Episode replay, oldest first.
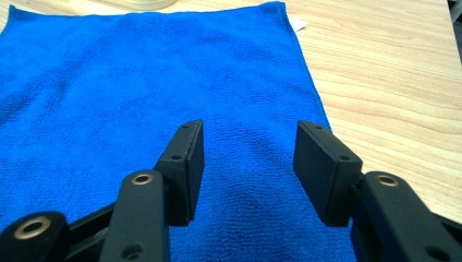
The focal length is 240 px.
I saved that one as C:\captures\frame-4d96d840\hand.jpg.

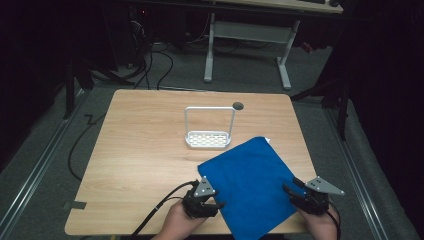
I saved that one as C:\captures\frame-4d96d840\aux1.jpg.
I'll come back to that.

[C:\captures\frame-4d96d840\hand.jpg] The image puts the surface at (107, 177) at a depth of 14.9 cm.
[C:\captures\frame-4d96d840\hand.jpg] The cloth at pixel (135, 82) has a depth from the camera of 19.9 cm.
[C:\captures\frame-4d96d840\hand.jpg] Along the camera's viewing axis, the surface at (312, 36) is 24.0 cm out.
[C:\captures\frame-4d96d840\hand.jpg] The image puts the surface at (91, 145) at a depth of 16.2 cm.
